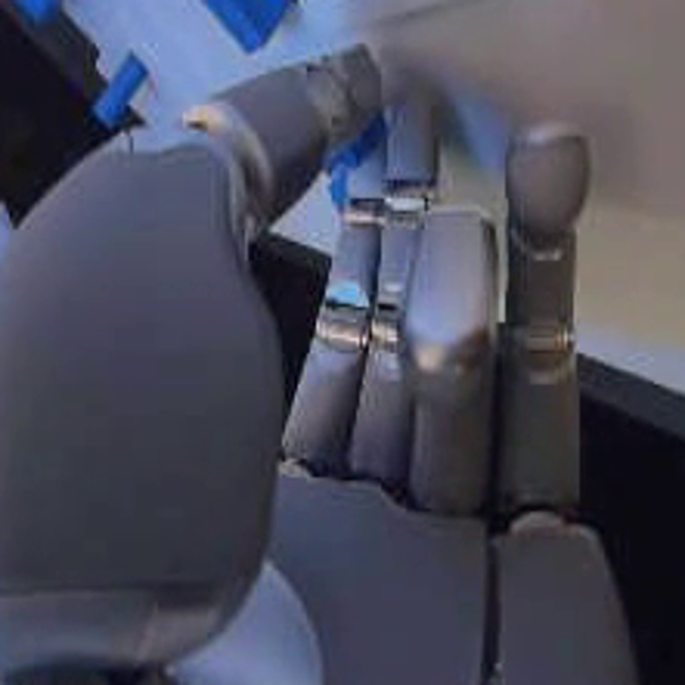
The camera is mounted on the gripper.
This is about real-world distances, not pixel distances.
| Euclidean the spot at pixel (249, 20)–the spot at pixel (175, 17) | 9.7 cm |
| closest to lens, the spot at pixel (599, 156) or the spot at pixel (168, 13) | the spot at pixel (599, 156) |
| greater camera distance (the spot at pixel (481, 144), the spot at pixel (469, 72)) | the spot at pixel (481, 144) |
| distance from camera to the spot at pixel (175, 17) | 16.0 cm |
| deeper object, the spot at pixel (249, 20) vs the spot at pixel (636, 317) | the spot at pixel (636, 317) |
